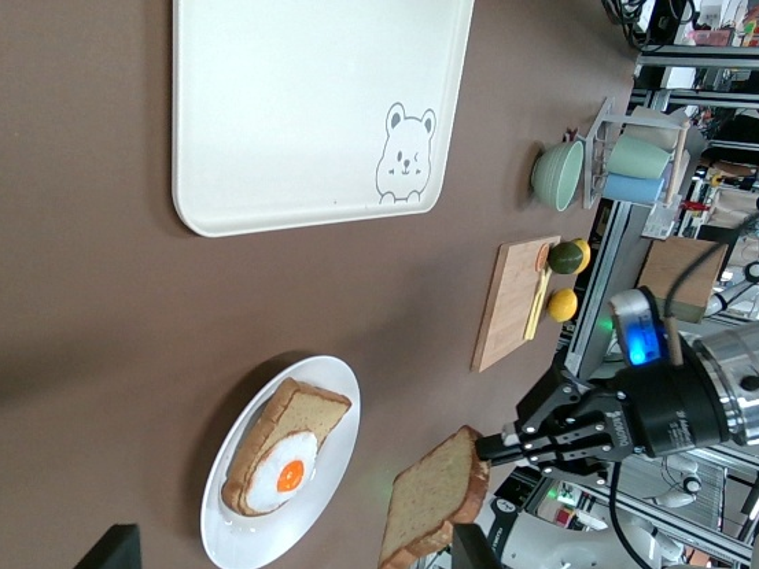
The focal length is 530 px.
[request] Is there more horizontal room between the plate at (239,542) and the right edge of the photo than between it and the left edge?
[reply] yes
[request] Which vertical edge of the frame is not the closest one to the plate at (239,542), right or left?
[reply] right
